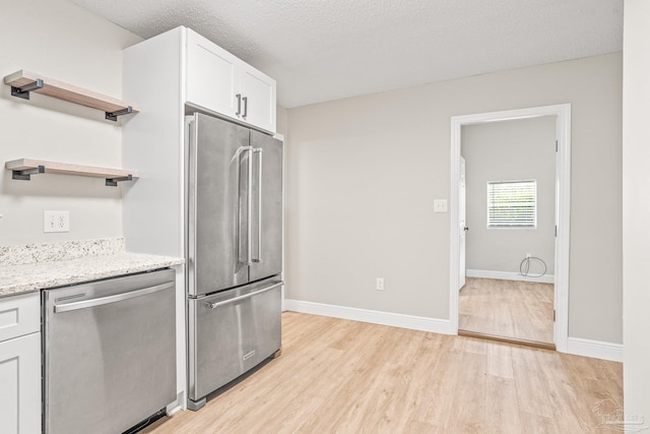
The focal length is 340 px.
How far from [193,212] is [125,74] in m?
1.08

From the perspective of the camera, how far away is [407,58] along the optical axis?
112 inches

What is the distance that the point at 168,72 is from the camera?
2.06m

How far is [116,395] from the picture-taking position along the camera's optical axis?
1.65 m

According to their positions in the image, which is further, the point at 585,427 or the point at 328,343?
the point at 328,343

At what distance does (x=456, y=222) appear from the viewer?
3291 mm

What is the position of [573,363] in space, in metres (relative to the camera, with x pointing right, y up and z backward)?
(1.94, -1.14, -2.68)

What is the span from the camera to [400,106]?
3.52 metres

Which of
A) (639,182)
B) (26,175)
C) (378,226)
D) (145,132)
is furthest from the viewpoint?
(378,226)

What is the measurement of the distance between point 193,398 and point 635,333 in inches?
87.1

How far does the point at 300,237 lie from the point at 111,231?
7.13ft

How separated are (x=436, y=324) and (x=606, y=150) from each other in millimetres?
2054

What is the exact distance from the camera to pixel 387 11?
217 centimetres

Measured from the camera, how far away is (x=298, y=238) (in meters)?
4.10

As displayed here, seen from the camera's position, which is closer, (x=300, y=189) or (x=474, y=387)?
(x=474, y=387)

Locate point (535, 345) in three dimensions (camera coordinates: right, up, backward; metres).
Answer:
(1.85, -1.12, -3.01)

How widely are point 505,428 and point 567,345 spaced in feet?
4.74

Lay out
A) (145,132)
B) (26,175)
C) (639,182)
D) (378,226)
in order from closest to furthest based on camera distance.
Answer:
(639,182), (26,175), (145,132), (378,226)

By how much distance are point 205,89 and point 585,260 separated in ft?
10.5

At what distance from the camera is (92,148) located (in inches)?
83.4

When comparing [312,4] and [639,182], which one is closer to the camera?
[639,182]

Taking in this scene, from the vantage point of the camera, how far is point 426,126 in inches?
134

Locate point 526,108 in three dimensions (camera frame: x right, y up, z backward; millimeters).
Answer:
(1764, 951, -3002)
